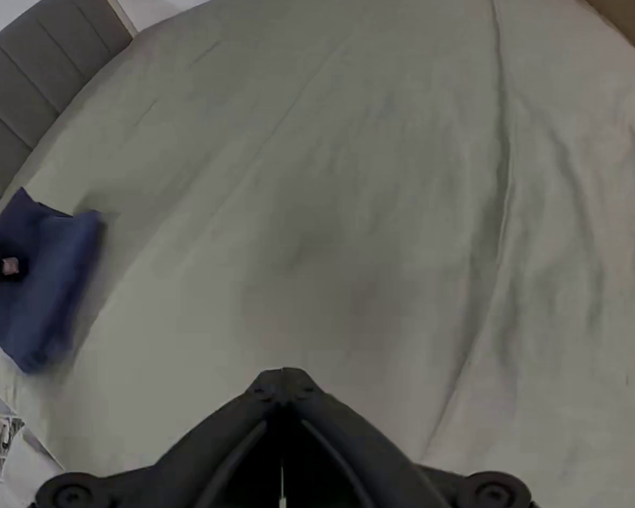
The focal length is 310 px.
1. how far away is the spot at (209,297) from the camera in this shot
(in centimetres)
22.1 centimetres
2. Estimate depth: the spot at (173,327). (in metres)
0.216 metres
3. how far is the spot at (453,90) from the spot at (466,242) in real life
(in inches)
7.1 inches
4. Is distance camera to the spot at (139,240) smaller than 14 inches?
yes
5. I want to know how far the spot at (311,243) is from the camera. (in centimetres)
22.3 centimetres
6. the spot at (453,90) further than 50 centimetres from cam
no
